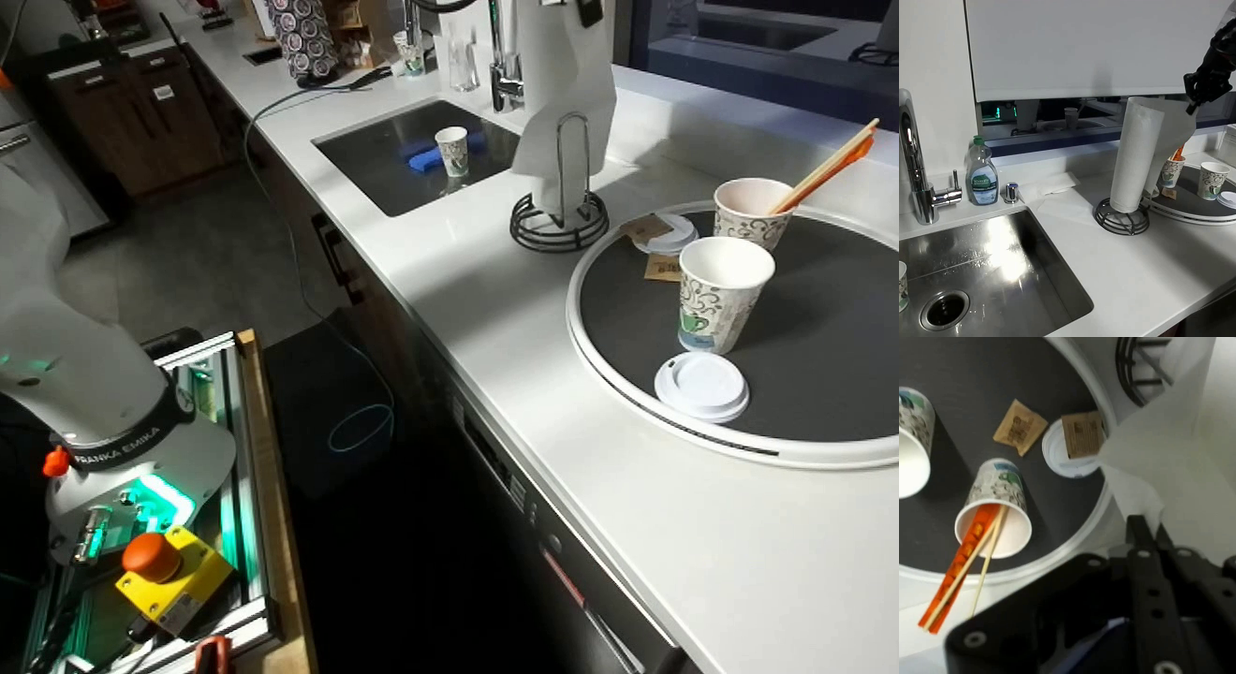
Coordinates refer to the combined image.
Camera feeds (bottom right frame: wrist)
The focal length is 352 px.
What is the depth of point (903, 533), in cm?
54.6
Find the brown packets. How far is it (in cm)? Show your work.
Pixel: (1020, 428)
Endpoints: (1010, 446), (1031, 410)
Apparent span = √((1031 − 1010)² + (446 − 410)²) = 42 px
Physical span ≈ 5.6 cm
Distance = focal length × physical span / apparent span = 352 × 5.6 / 42 = 46.9 cm
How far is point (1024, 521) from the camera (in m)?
0.436
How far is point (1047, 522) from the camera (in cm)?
56.8
